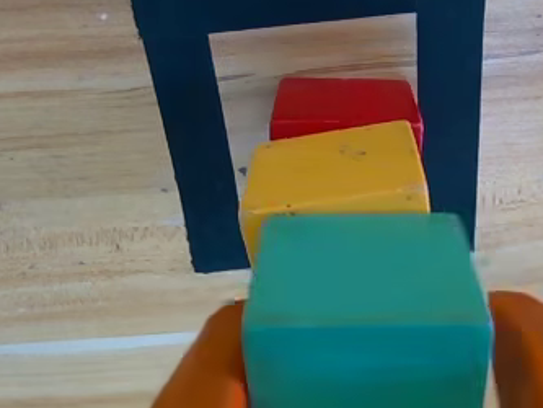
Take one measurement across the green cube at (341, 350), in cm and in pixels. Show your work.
Actual span ≈ 4.0 cm
Endpoints: (245, 350), (491, 350)
Span in the image = 491 − 245 = 246 px
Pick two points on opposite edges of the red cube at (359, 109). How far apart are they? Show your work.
Actual span ≈ 3.9 cm
Endpoints: (275, 107), (418, 112)
Span in the image = √((418 − 275)² + (112 − 107)²) = 143 px
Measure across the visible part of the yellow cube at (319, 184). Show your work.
Actual span ≈ 4.1 cm
Endpoints: (241, 208), (417, 155)
Span in the image = √((417 − 241)² + (208 − 155)²) = 184 px
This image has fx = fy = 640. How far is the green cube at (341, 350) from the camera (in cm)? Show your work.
Depth = focal length × actual span ÷ span in the image = 640 × 4.0 ÷ 246 = 10.4 cm
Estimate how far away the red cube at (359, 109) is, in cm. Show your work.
Depth = focal length × actual span ÷ span in the image = 640 × 3.9 ÷ 143 = 17.5 cm
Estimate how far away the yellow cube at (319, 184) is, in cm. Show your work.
Depth = focal length × actual span ÷ span in the image = 640 × 4.1 ÷ 184 = 14.3 cm
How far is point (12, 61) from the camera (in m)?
0.195
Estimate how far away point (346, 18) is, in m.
0.190
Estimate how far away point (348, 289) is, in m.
0.110
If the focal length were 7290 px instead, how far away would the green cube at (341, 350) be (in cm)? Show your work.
Depth = focal length × actual span ÷ span in the image = 7290 × 4.0 ÷ 246 = 118.5 cm
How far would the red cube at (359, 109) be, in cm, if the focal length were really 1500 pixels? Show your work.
Depth = focal length × actual span ÷ span in the image = 1500 × 3.9 ÷ 143 = 40.9 cm
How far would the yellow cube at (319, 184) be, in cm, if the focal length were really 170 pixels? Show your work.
Depth = focal length × actual span ÷ span in the image = 170 × 4.1 ÷ 184 = 3.8 cm
